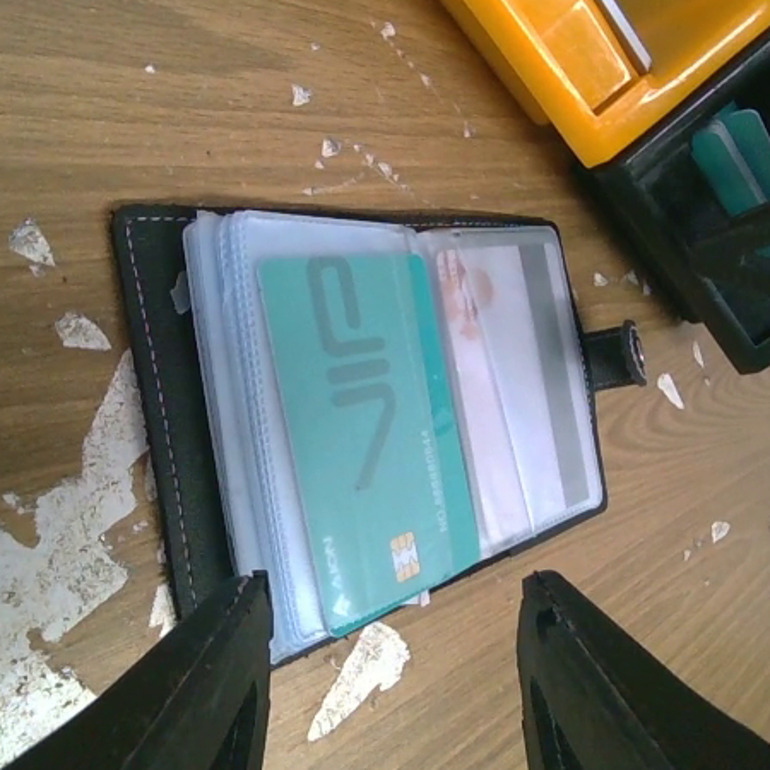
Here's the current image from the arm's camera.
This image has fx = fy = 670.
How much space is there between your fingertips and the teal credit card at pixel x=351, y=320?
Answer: 8.3 cm
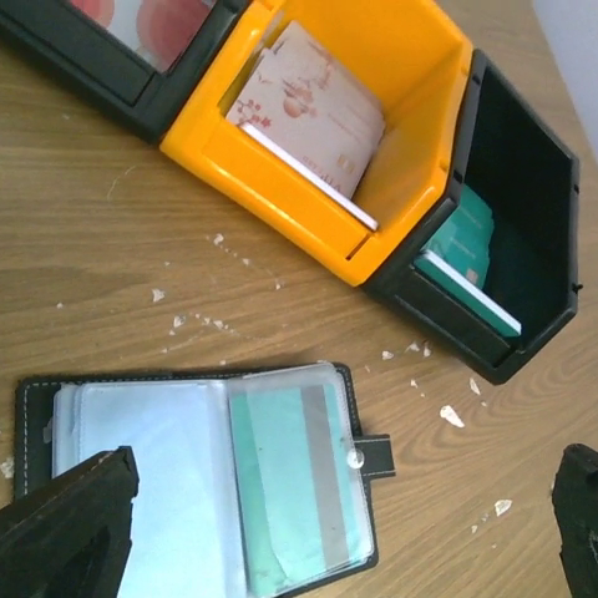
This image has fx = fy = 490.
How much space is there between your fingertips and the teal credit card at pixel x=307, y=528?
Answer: 14.7 cm
